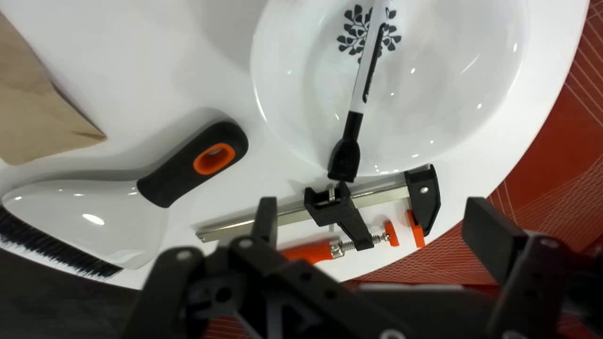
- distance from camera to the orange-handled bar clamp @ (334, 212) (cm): 33
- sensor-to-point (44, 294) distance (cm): 178
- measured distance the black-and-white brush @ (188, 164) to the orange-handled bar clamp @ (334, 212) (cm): 14
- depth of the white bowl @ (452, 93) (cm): 22
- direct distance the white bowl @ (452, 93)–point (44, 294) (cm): 222
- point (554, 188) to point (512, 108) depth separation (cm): 48
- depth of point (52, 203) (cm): 31
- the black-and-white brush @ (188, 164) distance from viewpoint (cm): 28
